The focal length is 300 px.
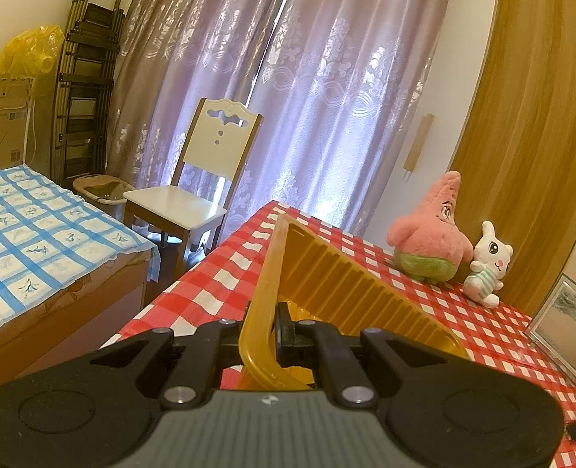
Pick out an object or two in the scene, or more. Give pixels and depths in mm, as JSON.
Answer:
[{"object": "curtains", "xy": [277, 98], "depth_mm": 1446}, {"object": "white chair", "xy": [196, 180], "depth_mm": 1592}, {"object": "blue-checked cover", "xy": [25, 253], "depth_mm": 545}]

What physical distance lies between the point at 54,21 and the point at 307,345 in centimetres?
199.8

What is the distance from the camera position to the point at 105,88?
158.4 centimetres

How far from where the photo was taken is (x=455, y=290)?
24.68 inches

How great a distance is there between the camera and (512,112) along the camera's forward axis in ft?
1.784

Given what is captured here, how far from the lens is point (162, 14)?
139.0cm

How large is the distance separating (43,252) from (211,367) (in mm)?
794

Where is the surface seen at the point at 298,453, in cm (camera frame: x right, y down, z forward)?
(0.2, 3.7, 4.1)

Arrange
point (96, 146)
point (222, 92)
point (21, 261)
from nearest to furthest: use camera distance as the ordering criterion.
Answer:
1. point (21, 261)
2. point (222, 92)
3. point (96, 146)

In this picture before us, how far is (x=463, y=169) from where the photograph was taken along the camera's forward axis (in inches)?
24.27

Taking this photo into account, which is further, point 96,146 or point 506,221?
point 96,146

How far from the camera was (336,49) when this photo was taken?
4.304 feet

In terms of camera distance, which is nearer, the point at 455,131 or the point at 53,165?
the point at 455,131

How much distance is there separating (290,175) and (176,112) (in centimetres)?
74.9

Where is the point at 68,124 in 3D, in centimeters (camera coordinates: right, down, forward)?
(-130.9, -66.6, 138.5)

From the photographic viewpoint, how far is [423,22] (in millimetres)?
1168

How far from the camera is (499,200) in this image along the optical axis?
2.017 ft

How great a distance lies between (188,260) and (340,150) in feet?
3.089
